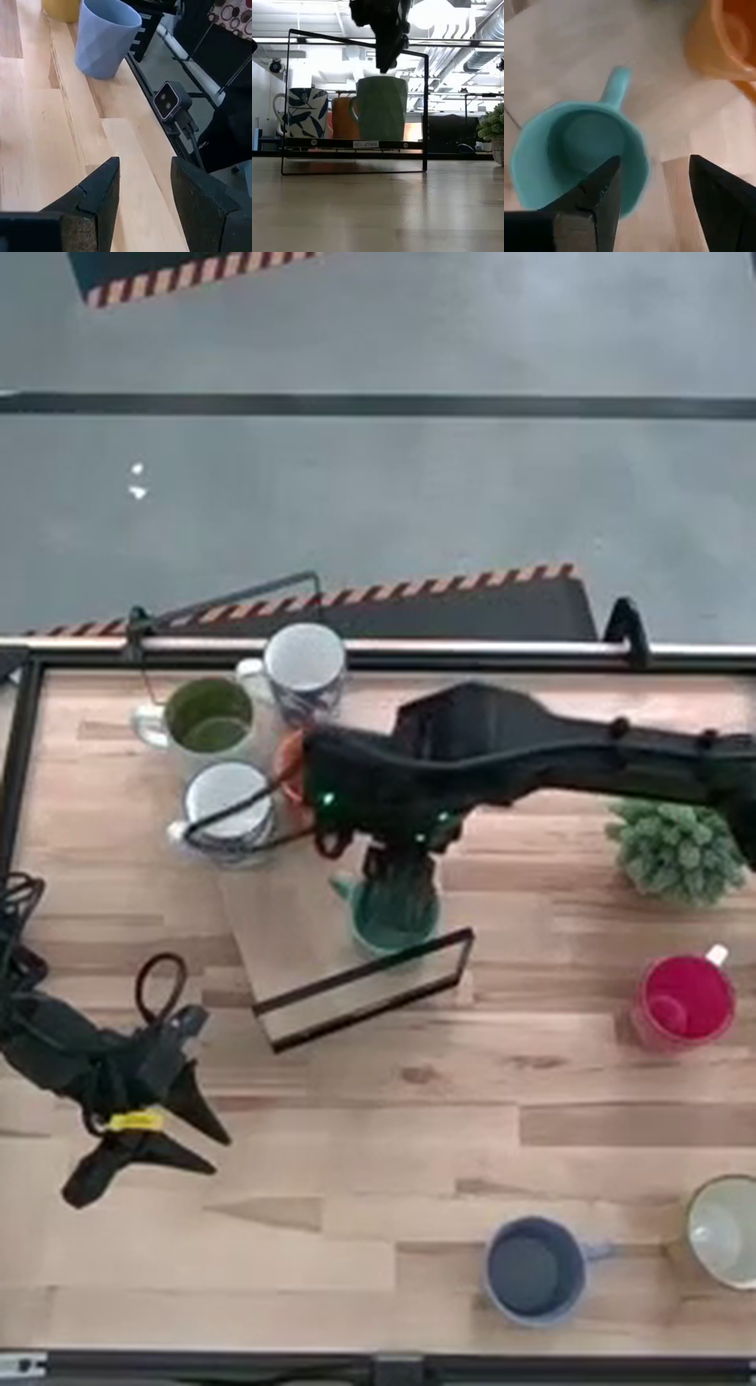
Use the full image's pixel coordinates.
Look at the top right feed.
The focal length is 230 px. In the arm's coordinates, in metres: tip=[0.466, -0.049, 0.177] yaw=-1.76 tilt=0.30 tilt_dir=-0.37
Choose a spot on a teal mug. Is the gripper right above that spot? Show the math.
Teal mug: at (579, 157)
Spot straight below the gripper: (649, 151)
Gap right in the image ≈ -0.054 m
Gap up in the image ≈ -0.013 m
Image right, in the arm's axes = (cos(yaw), sin(yaw)) = (cos(-1.76), sin(-1.76)) = (-0.188, -0.982)
Image up, in the arm's axes = (-sin(yaw), cos(yaw)) = (0.982, -0.188)
Move = gap right · image right + gap up · image up = -0.054 · (-0.188, -0.982) + (-0.013) · (0.982, -0.188) = (-0.003, 0.055) m
Goal = tip + move = (0.466, -0.049) + (-0.003, 0.055) = (0.463, 0.006) m
Length of the move = √((-0.003)² + 0.055²) = 0.055 m
Lined up (within 0.02 m)? 0.055 ≥ 0.02, so no
